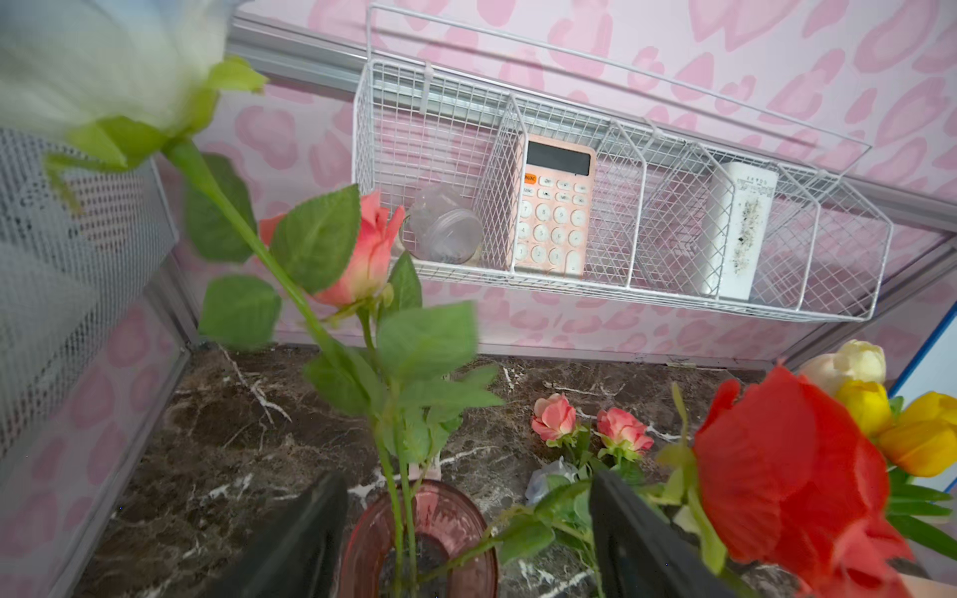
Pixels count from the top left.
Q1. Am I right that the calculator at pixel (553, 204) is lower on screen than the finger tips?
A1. No.

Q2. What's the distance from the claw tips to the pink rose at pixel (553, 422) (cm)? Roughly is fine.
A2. Around 44 centimetres to the pink rose at pixel (553, 422).

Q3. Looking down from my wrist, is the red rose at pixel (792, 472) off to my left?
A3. no

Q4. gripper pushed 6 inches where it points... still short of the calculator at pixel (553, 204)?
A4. yes

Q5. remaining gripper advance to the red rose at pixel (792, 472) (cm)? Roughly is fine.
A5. The red rose at pixel (792, 472) is 1 centimetre ahead.

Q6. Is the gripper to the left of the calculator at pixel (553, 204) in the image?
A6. yes

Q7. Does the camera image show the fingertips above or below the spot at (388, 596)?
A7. The fingertips appear above the spot at (388, 596) in the camera image.

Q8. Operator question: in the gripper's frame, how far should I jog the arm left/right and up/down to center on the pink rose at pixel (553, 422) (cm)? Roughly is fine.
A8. The sideways and vertical offset from the gripper's axis to the pink rose at pixel (553, 422) is 13 centimetres right and 29 centimetres down.

